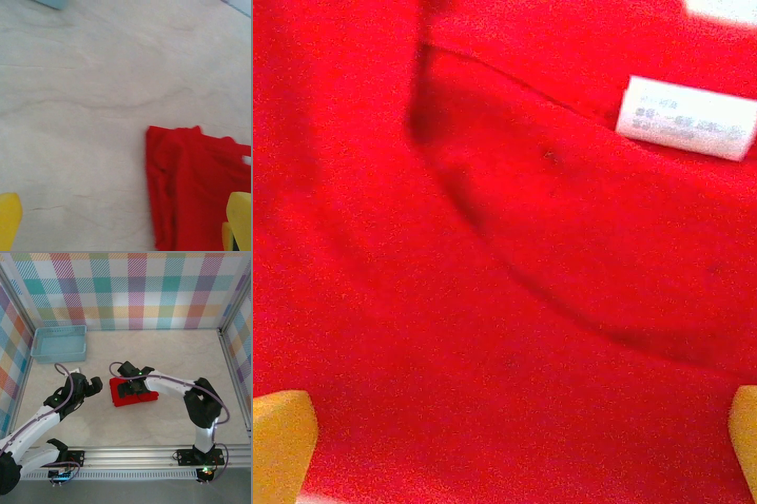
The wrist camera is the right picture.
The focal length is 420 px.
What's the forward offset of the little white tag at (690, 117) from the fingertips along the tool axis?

Roughly 31 mm.

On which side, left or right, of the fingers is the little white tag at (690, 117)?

Right.

